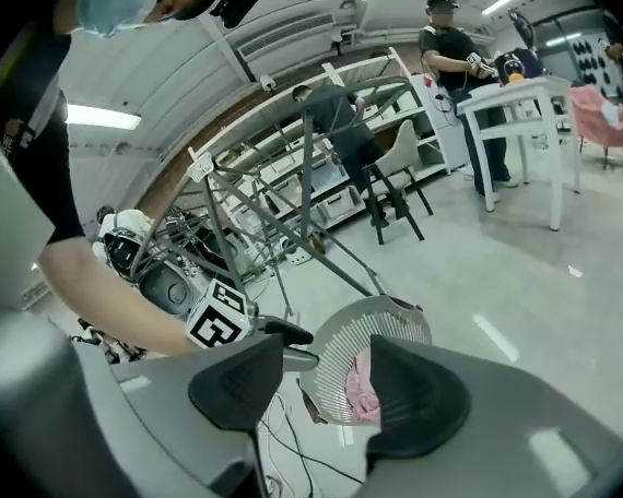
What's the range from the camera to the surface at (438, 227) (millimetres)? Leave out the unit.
1036

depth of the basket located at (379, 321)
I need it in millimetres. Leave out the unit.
486

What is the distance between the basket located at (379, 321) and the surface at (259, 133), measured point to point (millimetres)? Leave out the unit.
2815

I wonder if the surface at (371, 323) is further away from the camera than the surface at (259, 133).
No.

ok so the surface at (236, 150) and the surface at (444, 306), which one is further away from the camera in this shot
surface at (236, 150)

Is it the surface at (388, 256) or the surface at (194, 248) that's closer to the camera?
surface at (388, 256)

